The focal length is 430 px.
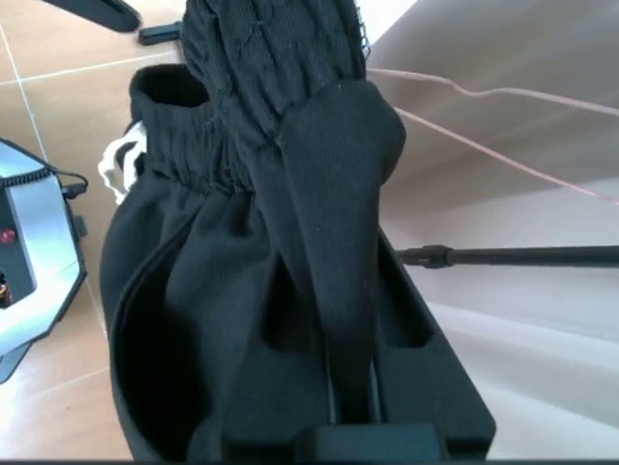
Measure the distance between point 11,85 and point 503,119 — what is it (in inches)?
46.59

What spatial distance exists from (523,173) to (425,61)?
0.987ft

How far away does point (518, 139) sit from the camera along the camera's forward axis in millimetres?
707

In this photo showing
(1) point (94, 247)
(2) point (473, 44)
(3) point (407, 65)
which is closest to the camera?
(2) point (473, 44)

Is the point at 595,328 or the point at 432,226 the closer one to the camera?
the point at 595,328

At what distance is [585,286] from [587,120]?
0.252 meters

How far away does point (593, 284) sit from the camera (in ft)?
2.135

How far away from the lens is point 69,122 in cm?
113.9

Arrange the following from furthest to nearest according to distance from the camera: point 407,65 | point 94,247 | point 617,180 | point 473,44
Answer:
point 94,247
point 407,65
point 473,44
point 617,180

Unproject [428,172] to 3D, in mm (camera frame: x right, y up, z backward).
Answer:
(265, 133, -956)

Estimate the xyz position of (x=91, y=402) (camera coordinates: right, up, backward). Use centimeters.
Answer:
(-58.1, -45.4, -111.1)

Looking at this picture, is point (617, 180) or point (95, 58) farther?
point (95, 58)

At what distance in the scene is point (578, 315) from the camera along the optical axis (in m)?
0.686

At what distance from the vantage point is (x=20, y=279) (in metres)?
0.867

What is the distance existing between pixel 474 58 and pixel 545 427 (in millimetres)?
698

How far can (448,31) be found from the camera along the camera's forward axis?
30.33 inches

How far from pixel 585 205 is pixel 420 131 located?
38.9cm

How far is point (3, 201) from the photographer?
0.865m

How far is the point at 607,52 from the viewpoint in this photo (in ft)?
1.777

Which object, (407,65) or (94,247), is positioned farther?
(94,247)

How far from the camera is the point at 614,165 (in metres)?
0.571

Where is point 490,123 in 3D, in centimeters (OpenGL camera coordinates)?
(31.7, 19.0, -75.2)

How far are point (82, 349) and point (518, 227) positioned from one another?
3.514 feet
